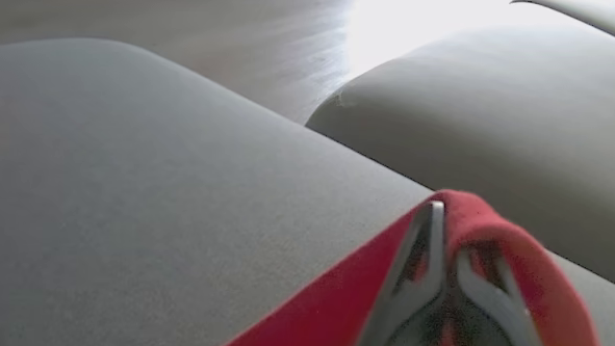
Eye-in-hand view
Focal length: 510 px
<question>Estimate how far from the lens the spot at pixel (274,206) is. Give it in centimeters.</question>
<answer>41.9 cm or so.</answer>
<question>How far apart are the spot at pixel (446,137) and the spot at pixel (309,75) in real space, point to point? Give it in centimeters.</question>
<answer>About 94.7 cm, straight-line.</answer>
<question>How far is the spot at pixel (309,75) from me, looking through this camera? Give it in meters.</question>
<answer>About 1.542 m from the camera.</answer>
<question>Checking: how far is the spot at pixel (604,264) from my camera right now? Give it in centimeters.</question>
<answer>54.7 cm.</answer>
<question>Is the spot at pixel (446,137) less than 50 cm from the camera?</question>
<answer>no</answer>
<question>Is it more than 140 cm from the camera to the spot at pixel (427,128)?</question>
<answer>no</answer>
